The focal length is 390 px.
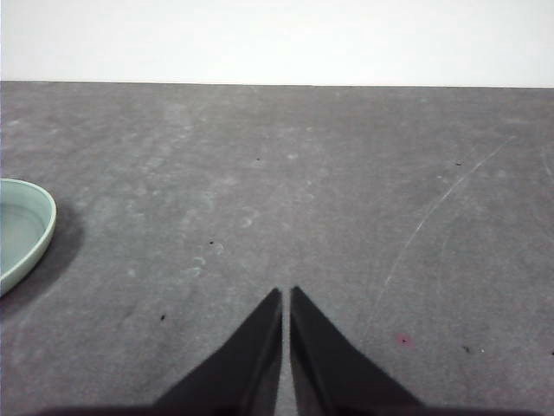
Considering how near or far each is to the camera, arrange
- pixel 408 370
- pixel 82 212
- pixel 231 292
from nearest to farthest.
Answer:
1. pixel 408 370
2. pixel 231 292
3. pixel 82 212

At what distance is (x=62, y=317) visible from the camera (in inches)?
10.44

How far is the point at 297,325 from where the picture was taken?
98 millimetres

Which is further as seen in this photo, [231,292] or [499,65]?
[499,65]

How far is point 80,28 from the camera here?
0.67 meters

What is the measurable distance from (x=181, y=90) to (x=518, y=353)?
2.014ft

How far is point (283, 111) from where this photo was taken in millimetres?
593

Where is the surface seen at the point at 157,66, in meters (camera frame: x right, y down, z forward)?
(-0.225, -0.249, 0.696)

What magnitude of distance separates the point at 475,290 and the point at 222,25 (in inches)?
22.42

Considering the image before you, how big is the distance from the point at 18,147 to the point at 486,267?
53.8cm

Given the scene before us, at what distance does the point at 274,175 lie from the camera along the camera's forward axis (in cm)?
43.1

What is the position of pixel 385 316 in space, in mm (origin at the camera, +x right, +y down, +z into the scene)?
(69, 75, 266)

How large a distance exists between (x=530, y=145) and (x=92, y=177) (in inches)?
20.55

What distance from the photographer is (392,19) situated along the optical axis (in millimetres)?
631

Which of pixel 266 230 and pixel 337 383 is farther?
pixel 266 230

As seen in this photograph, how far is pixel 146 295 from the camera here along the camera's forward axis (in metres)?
0.28

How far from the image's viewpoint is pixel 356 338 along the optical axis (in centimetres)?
25.1
